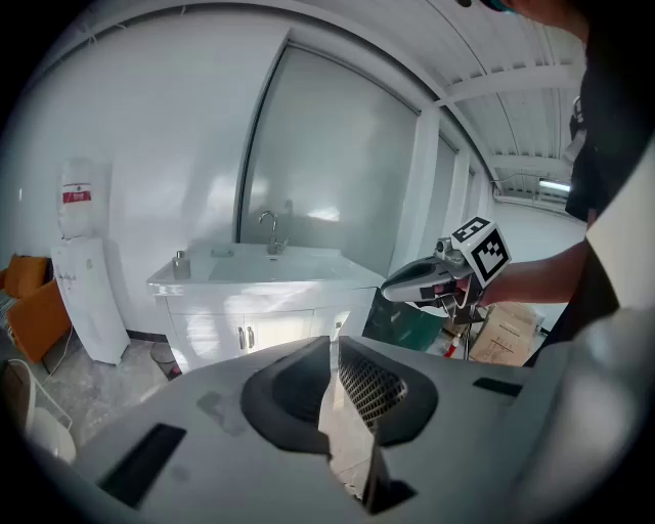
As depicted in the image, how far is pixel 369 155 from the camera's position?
1.199 m

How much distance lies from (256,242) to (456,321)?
3.672 feet

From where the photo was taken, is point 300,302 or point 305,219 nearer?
point 300,302

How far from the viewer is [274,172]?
0.946 metres

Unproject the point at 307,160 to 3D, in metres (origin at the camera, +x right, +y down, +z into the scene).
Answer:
(-0.157, -0.745, 1.009)

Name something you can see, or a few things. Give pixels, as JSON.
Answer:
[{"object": "red label", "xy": [77, 194]}, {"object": "white water dispenser", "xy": [87, 307]}]

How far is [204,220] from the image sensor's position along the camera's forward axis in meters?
0.736

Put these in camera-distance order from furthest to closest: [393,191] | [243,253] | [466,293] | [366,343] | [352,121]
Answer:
1. [393,191]
2. [352,121]
3. [243,253]
4. [466,293]
5. [366,343]

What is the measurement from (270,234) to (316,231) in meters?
0.353

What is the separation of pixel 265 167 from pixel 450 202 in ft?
8.113

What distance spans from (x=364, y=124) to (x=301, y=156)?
69.7 centimetres

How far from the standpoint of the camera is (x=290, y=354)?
7.5 centimetres

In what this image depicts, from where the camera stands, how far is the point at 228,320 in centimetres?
51.2

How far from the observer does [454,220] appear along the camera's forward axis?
1884 mm

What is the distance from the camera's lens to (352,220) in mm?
1311

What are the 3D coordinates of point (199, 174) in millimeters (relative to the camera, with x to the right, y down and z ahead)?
(-729, -491, 648)

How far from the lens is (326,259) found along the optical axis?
1038 mm

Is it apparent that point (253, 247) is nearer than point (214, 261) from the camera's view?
No
